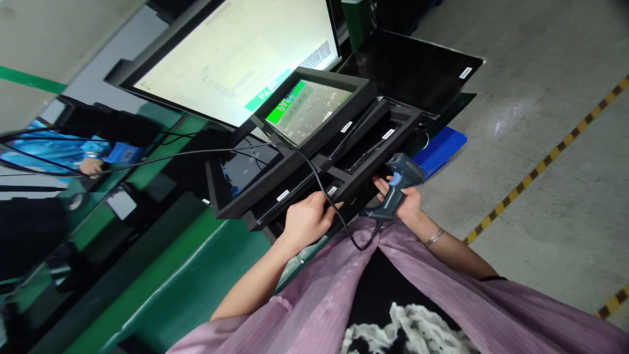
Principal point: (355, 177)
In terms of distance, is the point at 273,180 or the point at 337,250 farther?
the point at 337,250

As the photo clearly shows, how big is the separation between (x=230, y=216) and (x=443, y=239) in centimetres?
42.2

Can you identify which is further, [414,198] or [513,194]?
[513,194]

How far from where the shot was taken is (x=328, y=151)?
0.31 metres

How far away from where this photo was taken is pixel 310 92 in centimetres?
45.4

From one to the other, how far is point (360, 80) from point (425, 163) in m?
0.63

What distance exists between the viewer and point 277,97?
1.391ft

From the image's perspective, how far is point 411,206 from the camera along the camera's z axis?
0.33m

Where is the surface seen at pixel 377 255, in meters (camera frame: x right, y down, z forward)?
(0.039, 0.183, 0.275)

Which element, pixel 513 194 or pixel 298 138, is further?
pixel 513 194

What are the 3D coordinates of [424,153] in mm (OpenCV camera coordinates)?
(335, -154, 762)

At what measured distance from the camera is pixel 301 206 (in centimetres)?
23.7

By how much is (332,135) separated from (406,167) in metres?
0.16

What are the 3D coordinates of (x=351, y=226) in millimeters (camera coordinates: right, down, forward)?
(-13, 227, 544)

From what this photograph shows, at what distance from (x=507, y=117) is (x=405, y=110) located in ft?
4.57

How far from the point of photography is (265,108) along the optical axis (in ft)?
1.41

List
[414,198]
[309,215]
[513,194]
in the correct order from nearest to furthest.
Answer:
[309,215], [414,198], [513,194]

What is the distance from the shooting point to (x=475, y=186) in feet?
3.83

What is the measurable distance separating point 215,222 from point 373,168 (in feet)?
2.55

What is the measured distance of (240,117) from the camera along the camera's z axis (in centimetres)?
42.1

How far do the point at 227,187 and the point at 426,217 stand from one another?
44.7 cm

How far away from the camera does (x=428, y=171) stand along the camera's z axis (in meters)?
0.81

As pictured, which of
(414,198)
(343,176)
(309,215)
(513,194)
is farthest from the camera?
(513,194)
